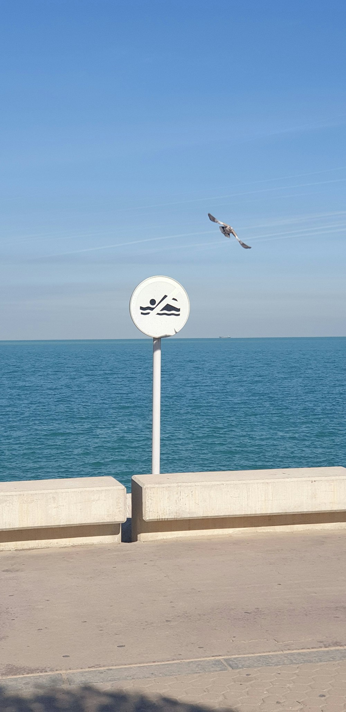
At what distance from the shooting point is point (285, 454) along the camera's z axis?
111ft

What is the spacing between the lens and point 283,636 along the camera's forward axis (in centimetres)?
470

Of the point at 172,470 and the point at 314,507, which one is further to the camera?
the point at 172,470

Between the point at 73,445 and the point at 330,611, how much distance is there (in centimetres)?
3224

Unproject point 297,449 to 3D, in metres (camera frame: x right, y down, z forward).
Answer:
(6.36, 4.78, 34.88)

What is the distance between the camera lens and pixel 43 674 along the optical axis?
4.16 meters

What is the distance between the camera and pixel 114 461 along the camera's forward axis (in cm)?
3194

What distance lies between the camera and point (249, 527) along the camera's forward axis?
7.12 metres

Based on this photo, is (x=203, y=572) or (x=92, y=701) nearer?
(x=92, y=701)

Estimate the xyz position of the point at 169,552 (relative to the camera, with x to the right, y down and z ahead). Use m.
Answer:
(-0.03, 1.88, 6.55)

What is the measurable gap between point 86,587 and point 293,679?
6.95 ft

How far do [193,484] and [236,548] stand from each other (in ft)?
2.46

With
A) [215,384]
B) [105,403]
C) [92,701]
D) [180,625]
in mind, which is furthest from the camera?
[215,384]

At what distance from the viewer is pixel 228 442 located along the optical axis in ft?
123

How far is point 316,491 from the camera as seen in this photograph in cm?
697

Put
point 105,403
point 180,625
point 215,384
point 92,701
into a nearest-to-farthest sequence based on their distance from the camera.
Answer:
point 92,701, point 180,625, point 105,403, point 215,384

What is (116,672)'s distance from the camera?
4.19 meters

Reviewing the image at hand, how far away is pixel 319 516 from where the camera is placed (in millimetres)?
7285

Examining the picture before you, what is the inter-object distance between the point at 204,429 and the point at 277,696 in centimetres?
3857

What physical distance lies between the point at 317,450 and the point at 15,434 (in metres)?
17.5

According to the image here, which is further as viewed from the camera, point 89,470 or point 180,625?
point 89,470

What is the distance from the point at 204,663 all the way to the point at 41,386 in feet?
241

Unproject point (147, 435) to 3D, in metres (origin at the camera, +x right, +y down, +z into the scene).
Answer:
(-1.48, 4.67, 39.91)
